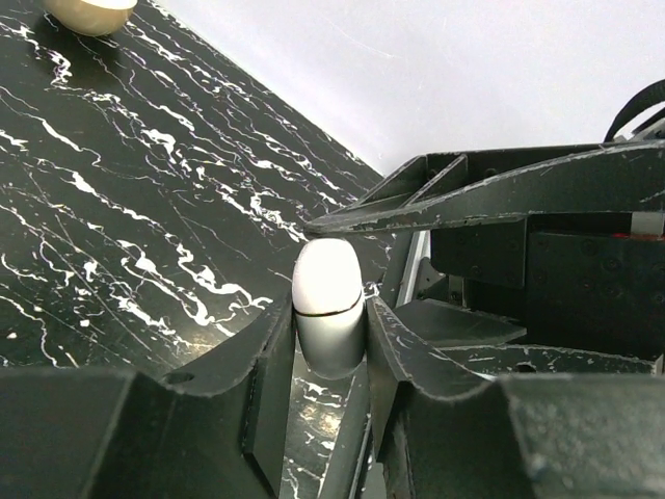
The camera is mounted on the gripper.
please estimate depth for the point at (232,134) 0.583 m, roughly.
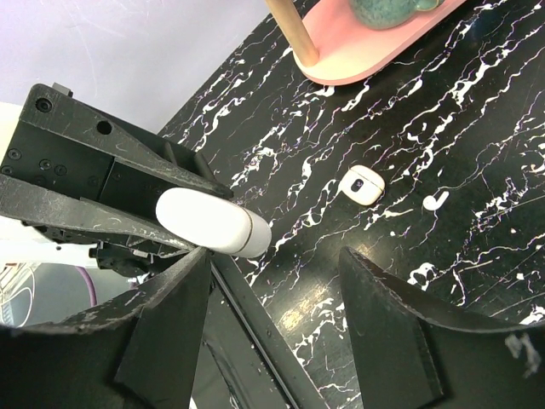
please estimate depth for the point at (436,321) 0.065 m, roughly.
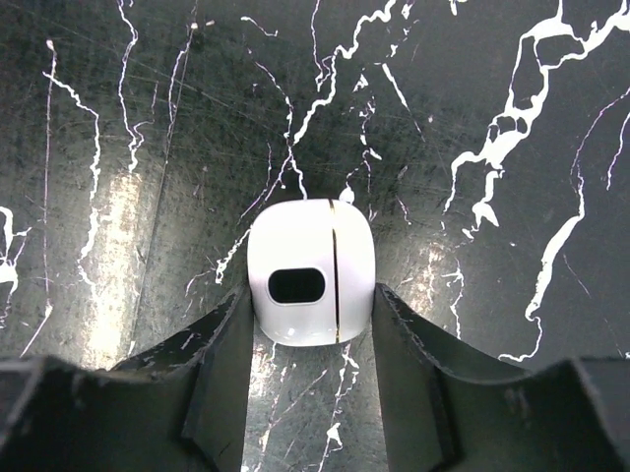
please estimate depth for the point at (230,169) 0.142 m, roughly.
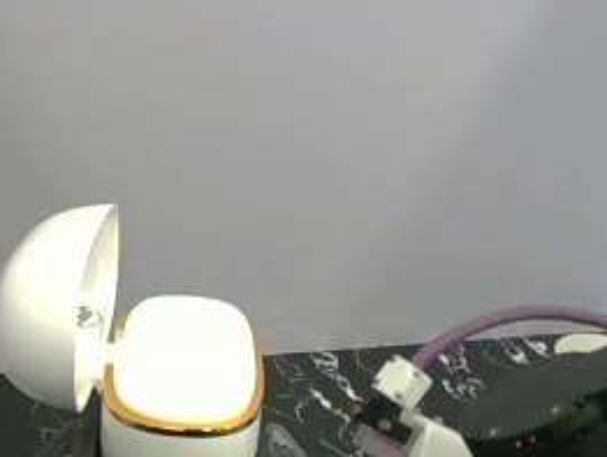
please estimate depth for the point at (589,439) 0.303 m, roughly.
